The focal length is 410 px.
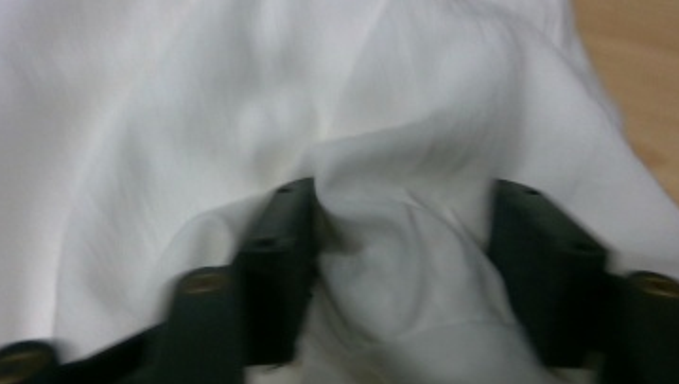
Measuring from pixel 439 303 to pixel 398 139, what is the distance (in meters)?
0.06

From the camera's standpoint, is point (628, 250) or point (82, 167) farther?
point (82, 167)

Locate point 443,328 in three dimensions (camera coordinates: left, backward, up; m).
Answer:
(-0.025, -0.097, -0.033)

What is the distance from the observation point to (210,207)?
142 mm

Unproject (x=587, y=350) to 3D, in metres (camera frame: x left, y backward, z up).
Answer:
(-0.045, -0.072, -0.029)

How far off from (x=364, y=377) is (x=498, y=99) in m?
0.10

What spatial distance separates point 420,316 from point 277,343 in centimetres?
4.2

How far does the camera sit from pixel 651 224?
11.3 cm

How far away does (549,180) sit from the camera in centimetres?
12.4

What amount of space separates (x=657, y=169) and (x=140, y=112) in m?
0.19

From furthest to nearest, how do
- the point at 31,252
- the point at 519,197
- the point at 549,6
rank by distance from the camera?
the point at 549,6 > the point at 31,252 > the point at 519,197

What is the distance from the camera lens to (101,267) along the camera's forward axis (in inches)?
5.12

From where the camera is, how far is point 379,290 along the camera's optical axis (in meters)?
0.11

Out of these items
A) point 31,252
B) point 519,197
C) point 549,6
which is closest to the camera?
point 519,197

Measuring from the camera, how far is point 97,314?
0.12 meters

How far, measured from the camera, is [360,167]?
0.13 meters

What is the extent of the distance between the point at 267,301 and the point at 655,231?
0.11 m

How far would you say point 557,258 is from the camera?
2.76 inches

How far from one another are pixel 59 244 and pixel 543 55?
0.18m

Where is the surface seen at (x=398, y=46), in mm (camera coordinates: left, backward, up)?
(-23, -160, 57)

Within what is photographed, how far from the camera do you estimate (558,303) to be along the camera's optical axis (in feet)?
0.23

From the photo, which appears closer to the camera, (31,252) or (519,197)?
(519,197)
